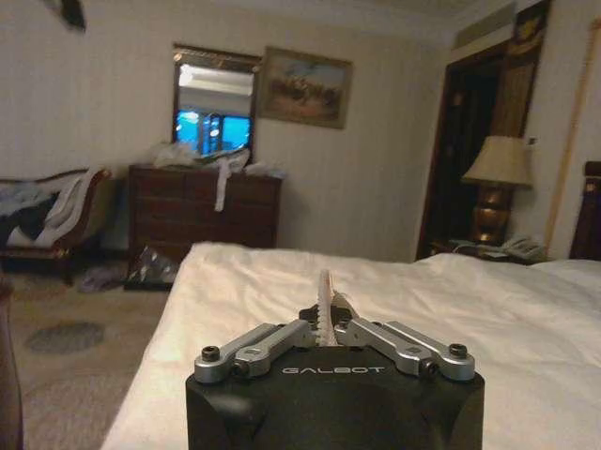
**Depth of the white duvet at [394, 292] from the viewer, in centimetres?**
Estimated at 126.0cm.

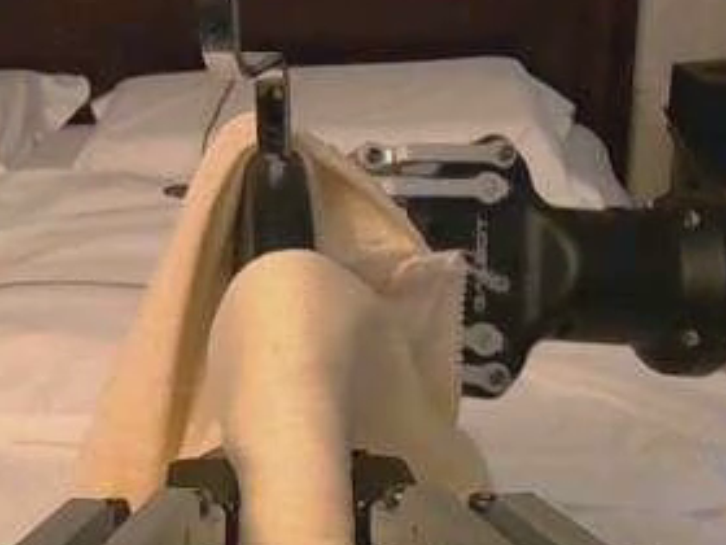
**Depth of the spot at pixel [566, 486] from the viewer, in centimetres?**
Estimated at 80.3cm.

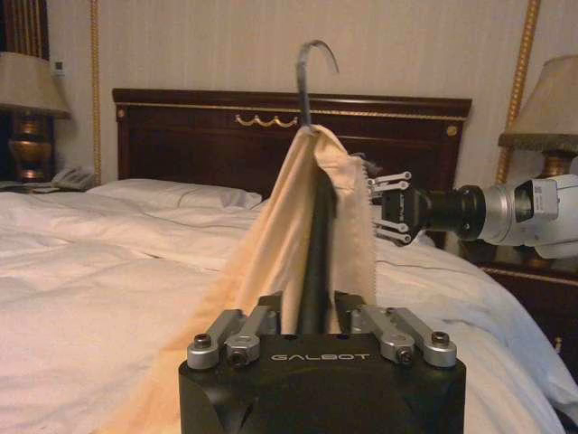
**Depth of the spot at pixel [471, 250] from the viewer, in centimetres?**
Estimated at 138.3cm.

